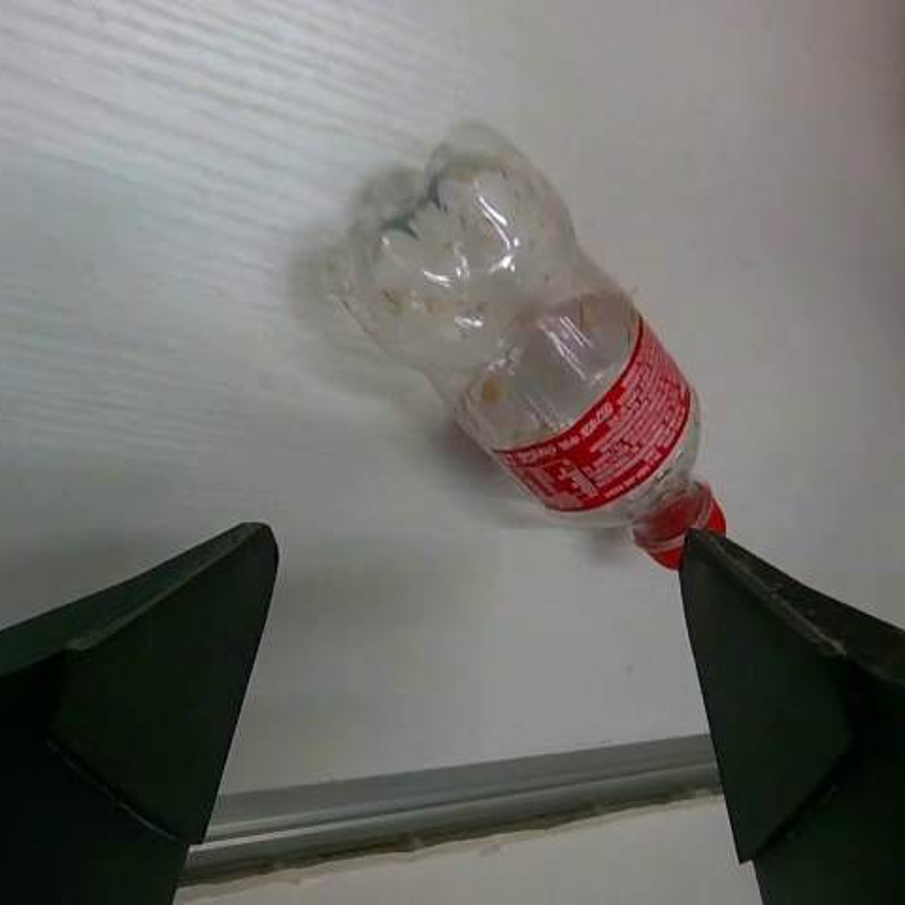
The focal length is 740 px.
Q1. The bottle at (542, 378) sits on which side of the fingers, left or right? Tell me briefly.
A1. From what I can see, right.

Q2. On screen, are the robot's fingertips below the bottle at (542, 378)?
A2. Yes.

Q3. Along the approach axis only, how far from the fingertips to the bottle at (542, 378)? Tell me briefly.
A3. Close to 56 millimeters.

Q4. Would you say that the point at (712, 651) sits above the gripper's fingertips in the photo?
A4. No.

